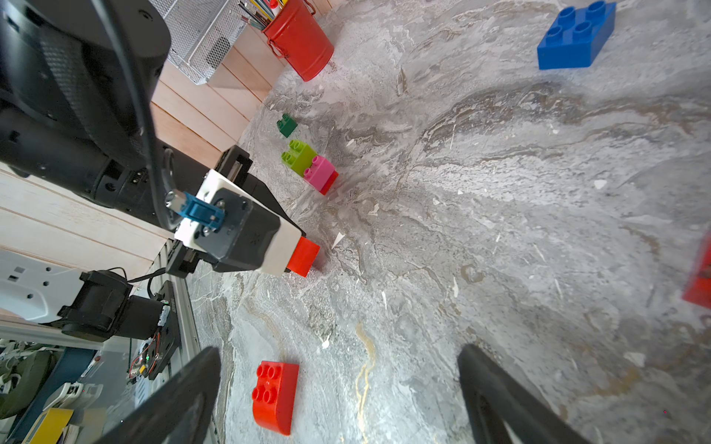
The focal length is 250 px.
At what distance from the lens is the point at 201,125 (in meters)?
0.655

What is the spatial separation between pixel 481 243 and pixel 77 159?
271mm

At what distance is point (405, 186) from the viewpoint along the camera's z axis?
24.1cm

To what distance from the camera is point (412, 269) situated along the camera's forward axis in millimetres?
200

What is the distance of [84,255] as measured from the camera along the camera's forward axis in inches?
24.31

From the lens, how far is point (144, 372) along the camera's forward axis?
40.2 centimetres

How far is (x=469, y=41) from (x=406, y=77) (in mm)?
74

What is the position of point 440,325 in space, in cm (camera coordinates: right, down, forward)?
(6.7, 6.8, 16.9)

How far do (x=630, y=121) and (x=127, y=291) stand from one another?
0.617 meters

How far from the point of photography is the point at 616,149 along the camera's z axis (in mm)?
148

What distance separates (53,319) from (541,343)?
1.791 ft

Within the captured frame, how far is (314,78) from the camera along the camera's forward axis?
0.531 metres

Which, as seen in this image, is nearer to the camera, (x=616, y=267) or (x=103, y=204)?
(x=616, y=267)

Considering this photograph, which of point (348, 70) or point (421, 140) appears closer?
point (421, 140)

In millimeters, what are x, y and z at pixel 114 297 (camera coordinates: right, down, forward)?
(-363, 118, 397)

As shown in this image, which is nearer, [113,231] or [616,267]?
[616,267]

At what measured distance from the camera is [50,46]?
113 mm
